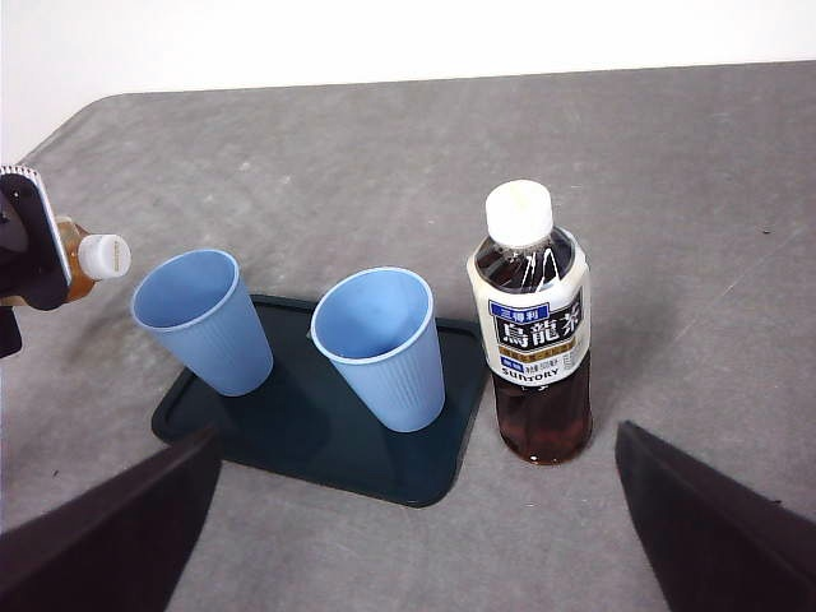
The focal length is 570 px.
- which one's actually smaller, the bottle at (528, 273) or the white cap at (519, 207)?
- the white cap
- For the white cap at (519, 207) to reach the tray at (304, 427), which vertical direction in the image does it need to move?
- down
- The bottle doesn't move. Which direction in the frame, up or down, does the tray at (304, 427) have to travel to reach it?
- up
- If the bottle were picked up and set down at the tray at (304, 427), which way would it have moved across the image: left or right?
- left
- Relative to the white cap at (519, 207), which way is the tray at (304, 427) in the photo: right or left?
- left
- Measured from the camera, is the tray at (304, 427) closer or farther than the white cap at (519, 207)?
- farther
- If the robot picked up the bottle and set it down at the tray at (304, 427), would the object move farther from the camera or closer to the camera?
- farther
